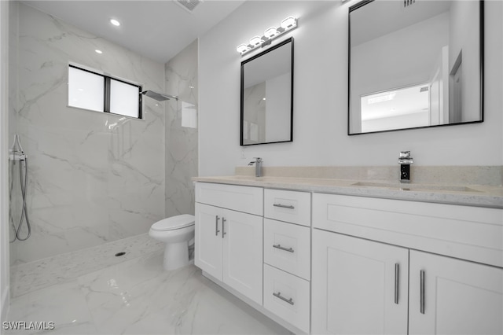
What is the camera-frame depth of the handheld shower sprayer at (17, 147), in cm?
187.6
